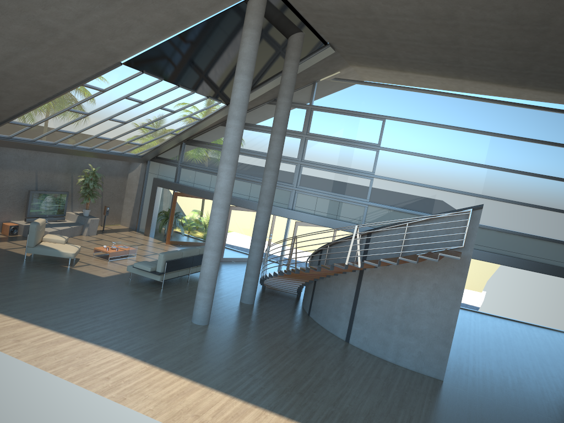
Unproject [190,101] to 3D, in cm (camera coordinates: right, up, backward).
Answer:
(-272, 326, -1448)

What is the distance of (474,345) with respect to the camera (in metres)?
12.7

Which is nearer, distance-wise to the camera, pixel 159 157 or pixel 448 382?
pixel 448 382

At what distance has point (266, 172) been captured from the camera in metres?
12.3

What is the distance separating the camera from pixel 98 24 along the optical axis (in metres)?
9.32

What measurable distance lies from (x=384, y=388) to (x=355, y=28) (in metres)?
7.97

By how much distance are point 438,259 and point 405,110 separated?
7.64 meters

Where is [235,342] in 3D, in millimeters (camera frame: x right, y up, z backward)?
(-935, -2628, -9814)

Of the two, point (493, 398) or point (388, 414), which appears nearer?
point (388, 414)

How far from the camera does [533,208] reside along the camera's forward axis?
47.3 feet

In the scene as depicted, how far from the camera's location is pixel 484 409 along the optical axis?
8.86 metres

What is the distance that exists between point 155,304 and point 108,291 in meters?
1.23

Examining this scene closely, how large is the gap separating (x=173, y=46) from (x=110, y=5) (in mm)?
2159

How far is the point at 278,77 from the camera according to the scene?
1434 centimetres

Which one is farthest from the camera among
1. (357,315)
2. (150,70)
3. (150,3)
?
(150,70)

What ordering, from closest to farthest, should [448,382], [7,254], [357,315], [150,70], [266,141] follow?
[448,382], [357,315], [150,70], [7,254], [266,141]

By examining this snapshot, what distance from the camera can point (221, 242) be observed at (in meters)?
10.3

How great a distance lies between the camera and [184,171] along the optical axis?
723 inches

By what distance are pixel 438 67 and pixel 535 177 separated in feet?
14.3

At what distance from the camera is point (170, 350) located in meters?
8.86

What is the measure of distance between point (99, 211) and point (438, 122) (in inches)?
505

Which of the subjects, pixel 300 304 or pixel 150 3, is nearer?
pixel 150 3

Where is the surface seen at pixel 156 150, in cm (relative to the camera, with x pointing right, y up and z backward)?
(-468, 228, -1814)
